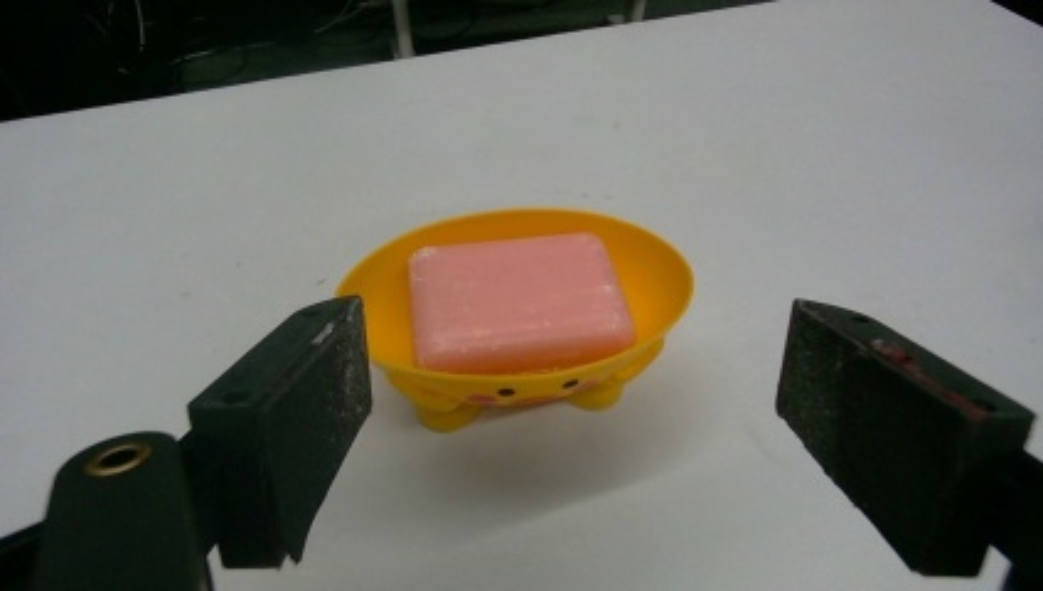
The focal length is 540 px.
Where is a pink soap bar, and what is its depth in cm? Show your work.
Position in the image: (520, 301)
Edge pixels: (413, 316), (624, 296)
Size in the image = √((624 − 413)² + (316 − 296)²) = 212 px
True size ≈ 7.3 cm
Distance from the camera = focal length × true size ÷ size in the image = 540 × 7.3 ÷ 212 = 18.6 cm
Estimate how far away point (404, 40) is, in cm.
131.7
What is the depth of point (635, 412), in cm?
22.2
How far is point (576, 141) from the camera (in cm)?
33.1
